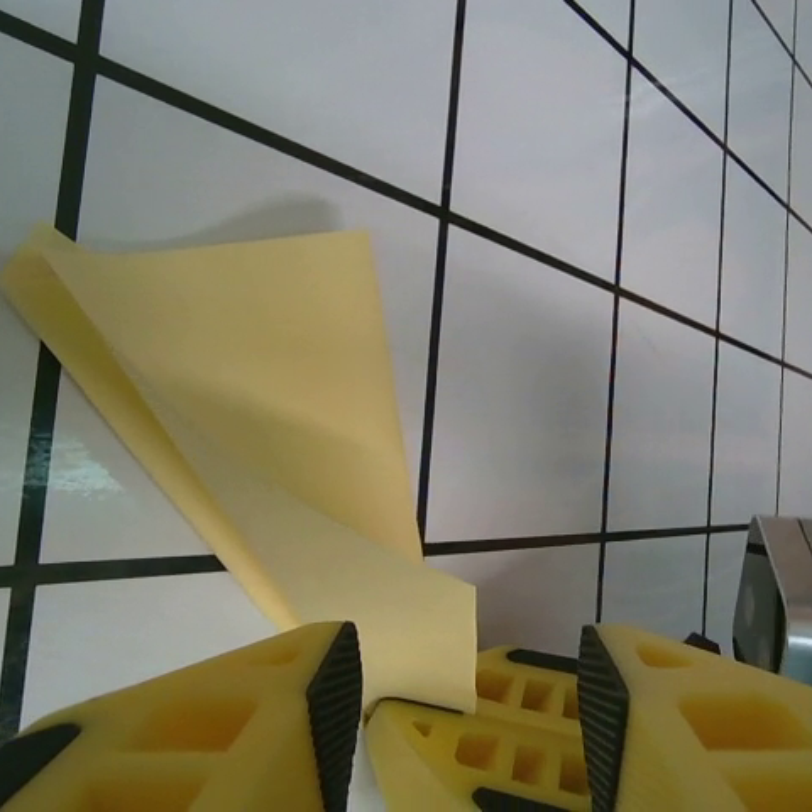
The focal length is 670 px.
* **fingertip plane to the silver-grey metal block near (809,599) (inches):** 1.2
